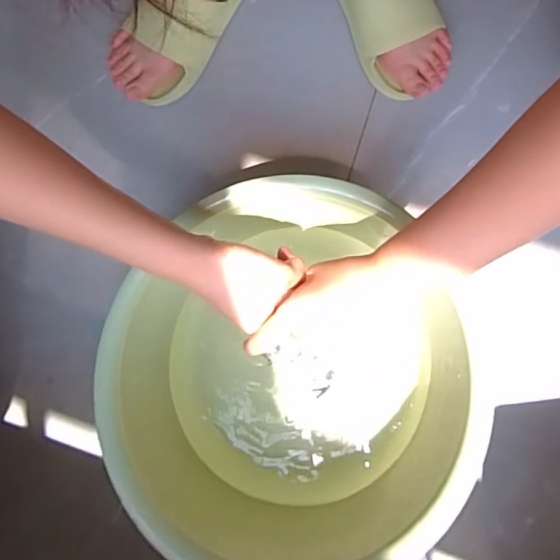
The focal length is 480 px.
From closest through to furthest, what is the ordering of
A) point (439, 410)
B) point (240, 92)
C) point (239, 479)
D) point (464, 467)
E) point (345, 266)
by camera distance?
point (345, 266) → point (464, 467) → point (439, 410) → point (239, 479) → point (240, 92)

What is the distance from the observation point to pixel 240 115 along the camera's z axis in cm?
54.5

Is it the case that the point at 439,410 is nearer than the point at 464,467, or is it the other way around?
the point at 464,467

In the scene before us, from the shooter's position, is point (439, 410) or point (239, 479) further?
point (239, 479)

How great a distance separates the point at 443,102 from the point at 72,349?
495mm

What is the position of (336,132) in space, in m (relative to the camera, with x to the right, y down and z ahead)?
(0.066, -0.174, 0.536)

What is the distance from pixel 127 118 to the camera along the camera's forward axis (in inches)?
21.48

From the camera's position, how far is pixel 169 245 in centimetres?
33.0

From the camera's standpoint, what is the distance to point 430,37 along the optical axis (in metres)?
0.494

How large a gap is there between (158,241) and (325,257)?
0.201 m

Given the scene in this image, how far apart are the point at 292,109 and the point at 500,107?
24.5cm

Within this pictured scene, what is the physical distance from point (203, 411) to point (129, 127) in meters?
0.316

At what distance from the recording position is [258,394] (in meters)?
0.499

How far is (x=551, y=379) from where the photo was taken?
0.506 m

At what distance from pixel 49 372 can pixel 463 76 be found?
566mm

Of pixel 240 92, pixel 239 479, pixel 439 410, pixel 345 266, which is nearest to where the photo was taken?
pixel 345 266

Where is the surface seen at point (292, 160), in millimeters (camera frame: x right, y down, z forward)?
(14, -139, 533)

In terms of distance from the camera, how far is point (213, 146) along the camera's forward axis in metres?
0.539

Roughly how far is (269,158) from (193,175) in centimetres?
8.7

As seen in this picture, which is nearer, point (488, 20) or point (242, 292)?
point (242, 292)

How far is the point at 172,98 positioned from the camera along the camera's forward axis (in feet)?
1.753

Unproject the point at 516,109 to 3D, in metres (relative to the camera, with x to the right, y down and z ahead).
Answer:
(0.273, -0.196, 0.508)

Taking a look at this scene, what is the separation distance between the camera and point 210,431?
0.504m
